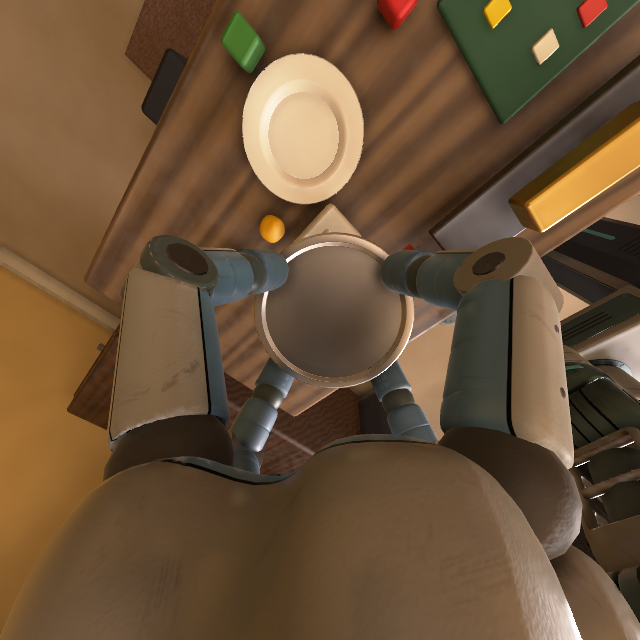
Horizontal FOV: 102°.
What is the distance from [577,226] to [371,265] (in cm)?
52.2

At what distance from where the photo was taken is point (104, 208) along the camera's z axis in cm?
122.4

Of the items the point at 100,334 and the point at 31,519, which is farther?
the point at 100,334

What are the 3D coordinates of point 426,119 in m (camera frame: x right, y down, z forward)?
(0.155, -0.291, 0.373)

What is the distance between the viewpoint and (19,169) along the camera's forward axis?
1.15 metres

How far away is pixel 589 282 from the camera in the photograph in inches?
23.58

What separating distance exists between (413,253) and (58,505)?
5.131 ft

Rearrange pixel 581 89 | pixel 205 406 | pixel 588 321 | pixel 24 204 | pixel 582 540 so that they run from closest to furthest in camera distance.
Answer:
pixel 205 406 → pixel 581 89 → pixel 588 321 → pixel 582 540 → pixel 24 204

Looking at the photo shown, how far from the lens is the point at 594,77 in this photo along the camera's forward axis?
340 millimetres

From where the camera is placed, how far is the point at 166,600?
0.03 meters

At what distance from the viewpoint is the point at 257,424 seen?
140mm

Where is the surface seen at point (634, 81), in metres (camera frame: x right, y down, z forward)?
(0.350, -0.265, 0.285)

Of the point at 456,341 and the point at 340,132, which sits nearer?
the point at 456,341

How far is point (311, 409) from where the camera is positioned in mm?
1351

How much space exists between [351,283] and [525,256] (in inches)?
3.45

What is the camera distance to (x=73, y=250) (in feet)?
4.42

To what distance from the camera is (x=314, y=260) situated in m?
0.14

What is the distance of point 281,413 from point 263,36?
1173 mm

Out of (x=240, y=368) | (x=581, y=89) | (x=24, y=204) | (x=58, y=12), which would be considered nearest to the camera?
(x=581, y=89)

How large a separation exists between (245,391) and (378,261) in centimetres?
108.9

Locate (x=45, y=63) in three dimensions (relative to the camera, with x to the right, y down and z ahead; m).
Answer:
(-1.022, -0.955, 0.955)

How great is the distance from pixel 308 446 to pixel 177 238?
125.9cm

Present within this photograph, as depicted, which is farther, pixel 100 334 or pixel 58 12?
pixel 100 334
